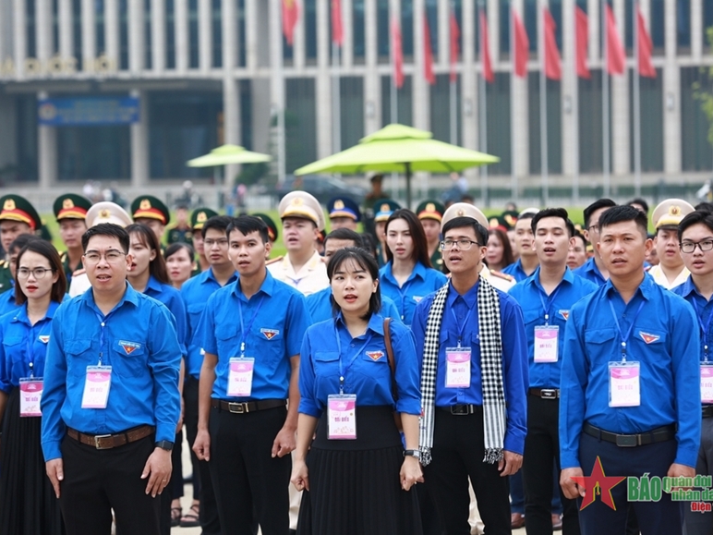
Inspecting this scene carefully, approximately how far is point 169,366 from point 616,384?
2360 mm

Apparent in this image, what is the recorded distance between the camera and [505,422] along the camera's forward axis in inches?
448

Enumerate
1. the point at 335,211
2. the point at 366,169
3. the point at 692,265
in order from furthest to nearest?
the point at 366,169 > the point at 335,211 > the point at 692,265

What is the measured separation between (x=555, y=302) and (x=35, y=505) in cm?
357

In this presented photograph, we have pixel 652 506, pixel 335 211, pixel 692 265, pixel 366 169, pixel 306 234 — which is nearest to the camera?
pixel 652 506

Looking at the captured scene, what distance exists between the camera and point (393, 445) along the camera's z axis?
10673 millimetres

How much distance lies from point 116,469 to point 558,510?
18.8 ft

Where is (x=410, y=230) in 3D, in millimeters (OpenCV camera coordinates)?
(368, -251, 14622)

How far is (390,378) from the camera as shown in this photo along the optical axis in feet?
35.2

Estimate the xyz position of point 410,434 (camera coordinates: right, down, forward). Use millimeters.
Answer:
(267, 826, 10619)

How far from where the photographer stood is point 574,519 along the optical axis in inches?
513

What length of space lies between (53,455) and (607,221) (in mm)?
3015

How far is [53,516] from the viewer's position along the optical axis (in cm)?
1244

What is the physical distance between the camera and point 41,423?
40.0 feet

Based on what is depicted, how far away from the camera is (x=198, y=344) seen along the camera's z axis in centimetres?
1398

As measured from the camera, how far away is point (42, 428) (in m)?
11.1

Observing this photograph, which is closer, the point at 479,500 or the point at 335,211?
the point at 479,500

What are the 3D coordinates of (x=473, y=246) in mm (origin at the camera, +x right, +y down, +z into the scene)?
(637, -116, 11718)

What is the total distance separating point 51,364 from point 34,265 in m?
1.91

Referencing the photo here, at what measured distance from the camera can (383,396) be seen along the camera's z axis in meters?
10.6

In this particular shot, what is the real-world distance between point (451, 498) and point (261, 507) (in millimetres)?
1268

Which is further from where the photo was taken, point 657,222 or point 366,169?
point 366,169

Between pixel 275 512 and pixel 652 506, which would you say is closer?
pixel 652 506
